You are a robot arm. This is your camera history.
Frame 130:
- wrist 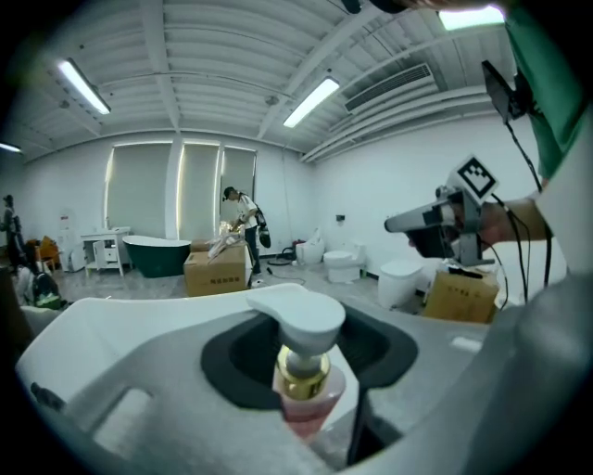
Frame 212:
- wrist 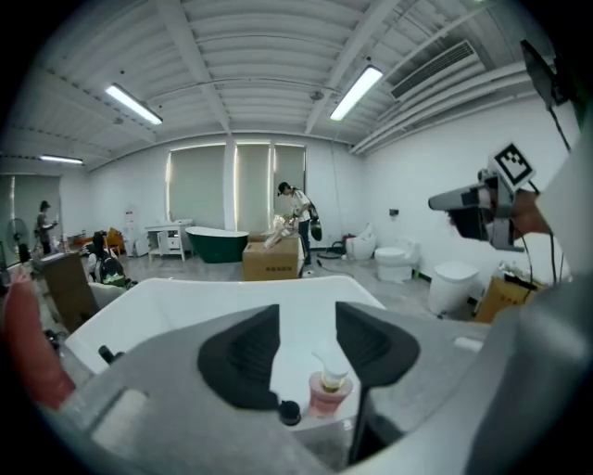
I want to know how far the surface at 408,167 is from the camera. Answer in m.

2.08 m.

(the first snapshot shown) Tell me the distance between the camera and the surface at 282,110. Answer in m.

2.00 m.

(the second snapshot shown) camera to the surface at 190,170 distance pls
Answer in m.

2.58 m.

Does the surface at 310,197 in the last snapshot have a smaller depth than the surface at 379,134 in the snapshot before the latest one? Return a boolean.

False

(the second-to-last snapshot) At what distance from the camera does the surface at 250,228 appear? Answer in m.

2.20 m.

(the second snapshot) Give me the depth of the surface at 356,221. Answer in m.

3.53 m.

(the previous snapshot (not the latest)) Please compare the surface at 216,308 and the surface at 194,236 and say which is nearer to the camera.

The surface at 216,308.

